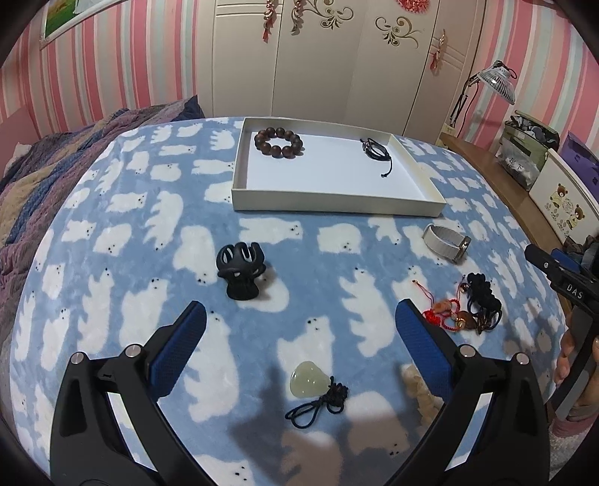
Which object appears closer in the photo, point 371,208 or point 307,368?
point 307,368

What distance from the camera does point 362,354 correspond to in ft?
0.656

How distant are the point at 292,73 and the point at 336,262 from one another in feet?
3.630

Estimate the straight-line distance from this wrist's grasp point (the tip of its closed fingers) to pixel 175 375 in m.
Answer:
0.080

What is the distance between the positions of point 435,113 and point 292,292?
57.95 inches

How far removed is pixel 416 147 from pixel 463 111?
3.024 ft

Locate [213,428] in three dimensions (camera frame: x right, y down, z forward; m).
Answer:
(-0.072, 0.159, 0.136)

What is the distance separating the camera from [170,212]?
27.8cm

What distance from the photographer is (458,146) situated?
0.685 metres

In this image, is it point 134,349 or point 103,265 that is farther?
point 103,265

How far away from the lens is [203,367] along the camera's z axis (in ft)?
0.562

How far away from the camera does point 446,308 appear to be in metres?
0.235

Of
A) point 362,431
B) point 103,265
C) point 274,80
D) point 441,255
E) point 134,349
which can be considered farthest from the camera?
point 274,80

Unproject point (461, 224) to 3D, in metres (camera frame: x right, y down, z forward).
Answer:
(0.306, -0.029, 0.358)

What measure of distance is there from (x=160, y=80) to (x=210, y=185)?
1.766 metres

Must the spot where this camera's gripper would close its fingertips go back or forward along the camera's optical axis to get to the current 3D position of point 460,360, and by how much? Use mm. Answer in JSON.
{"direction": "back", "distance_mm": 72}

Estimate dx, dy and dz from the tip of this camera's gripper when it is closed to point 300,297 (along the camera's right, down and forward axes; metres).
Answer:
(0.002, 0.024, 0.103)

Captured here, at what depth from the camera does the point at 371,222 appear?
0.320 metres

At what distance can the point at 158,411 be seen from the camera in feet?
0.138

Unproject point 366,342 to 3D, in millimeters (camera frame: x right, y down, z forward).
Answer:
(67, 103, 209)

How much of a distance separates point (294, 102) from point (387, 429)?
4.261 feet

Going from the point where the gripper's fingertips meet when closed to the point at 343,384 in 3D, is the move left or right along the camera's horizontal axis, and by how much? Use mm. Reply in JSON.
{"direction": "right", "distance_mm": 41}

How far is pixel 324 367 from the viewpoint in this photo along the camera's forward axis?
188 mm

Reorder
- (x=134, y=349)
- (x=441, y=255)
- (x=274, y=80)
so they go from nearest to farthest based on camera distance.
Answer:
(x=134, y=349) < (x=441, y=255) < (x=274, y=80)

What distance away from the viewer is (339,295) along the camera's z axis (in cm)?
24.0

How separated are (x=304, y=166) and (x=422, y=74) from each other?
1.190 m

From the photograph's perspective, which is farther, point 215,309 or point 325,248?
point 325,248
